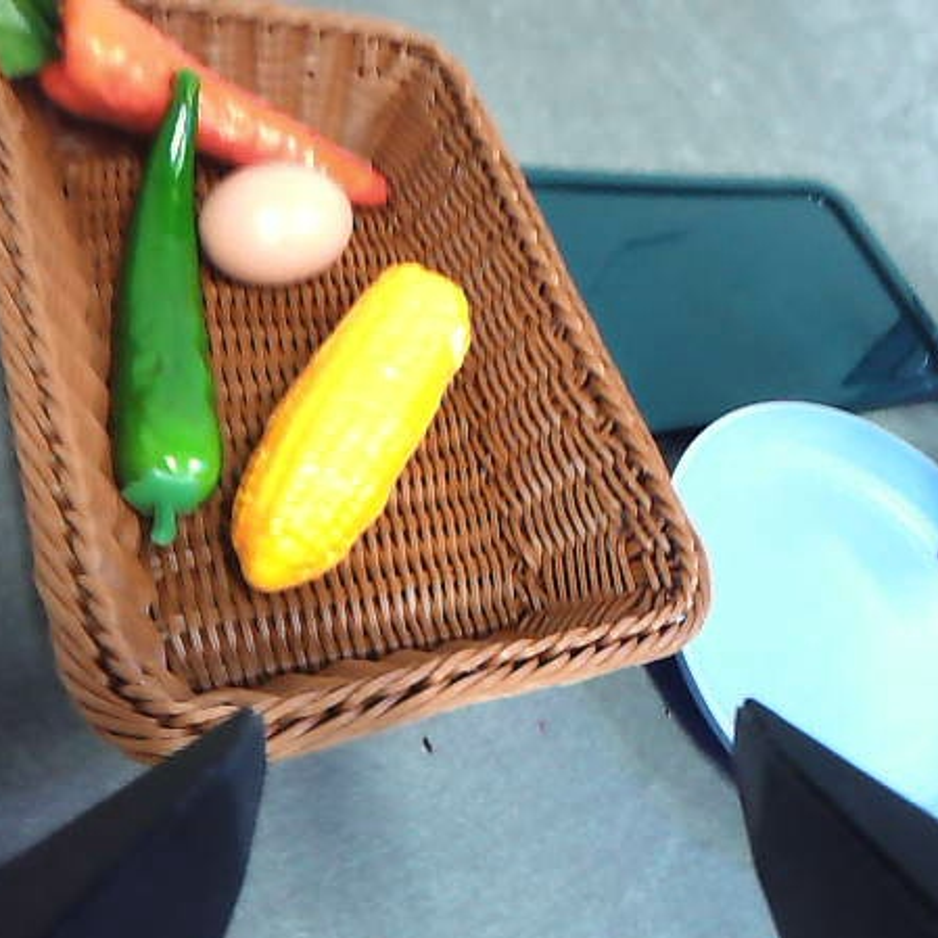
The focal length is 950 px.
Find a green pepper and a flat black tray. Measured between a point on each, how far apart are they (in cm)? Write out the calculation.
Green pepper: at (163, 337), depth ≈ 31.0 cm
Flat black tray: at (717, 274), depth ≈ 51.7 cm
Offset in the image plane ≈ 23.8 cm
Depth offset = 51.7 - 31.0 = 20.7 cm
Distance = √(offset in the image plane² + depth offset²) = √(23.8² + 20.7²) = 31.5 cm
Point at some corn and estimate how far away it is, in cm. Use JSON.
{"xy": [352, 425], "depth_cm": 30.1}
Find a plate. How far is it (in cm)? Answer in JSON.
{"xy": [863, 606], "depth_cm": 42.9}
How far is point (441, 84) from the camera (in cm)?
41.2
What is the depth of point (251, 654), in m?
0.299
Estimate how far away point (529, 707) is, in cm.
33.9
